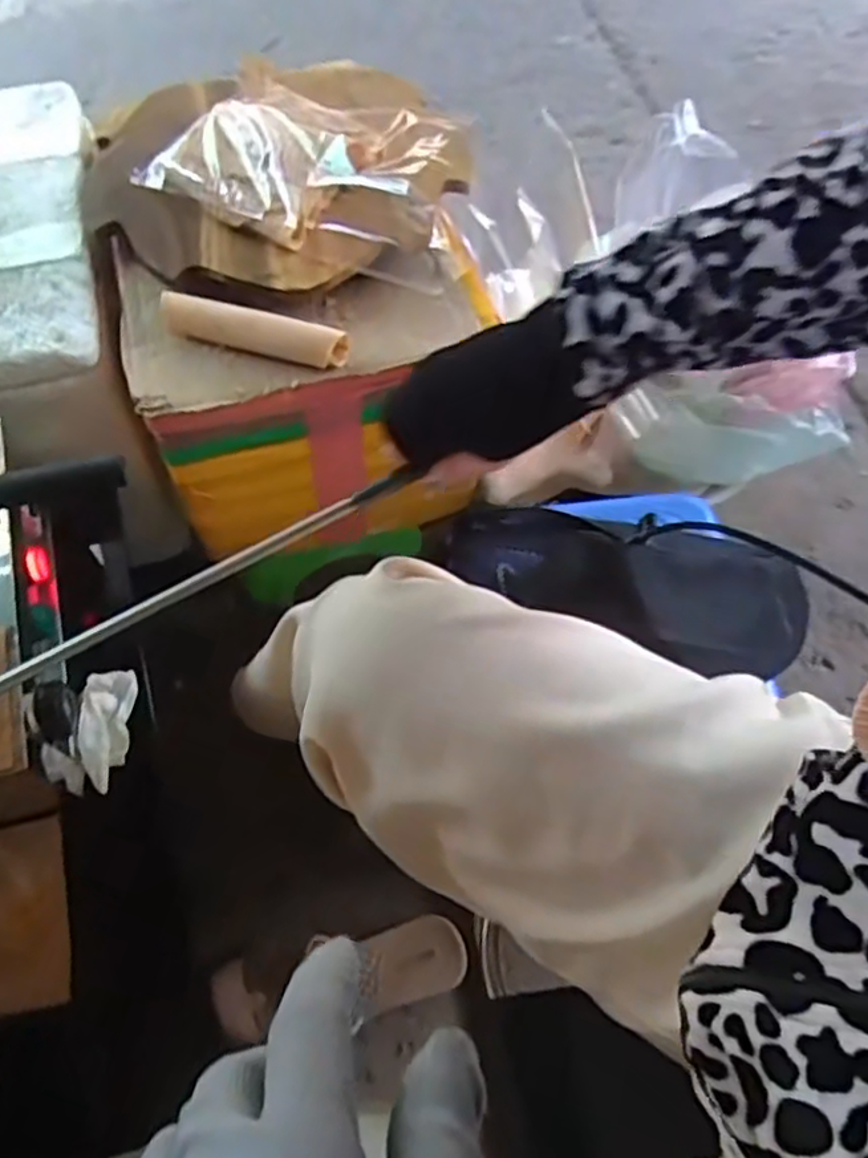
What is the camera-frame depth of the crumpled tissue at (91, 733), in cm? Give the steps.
Edges: (133, 671), (65, 787)
Physical size across the line of sight ≈ 10.3 cm
Apparent size = √((133 - 65)² + (787 - 671)²) = 134 px
Focal length ≈ 790 px
Depth = focal length × physical size / apparent size = 790 × 10.3 / 134 = 60.7 cm
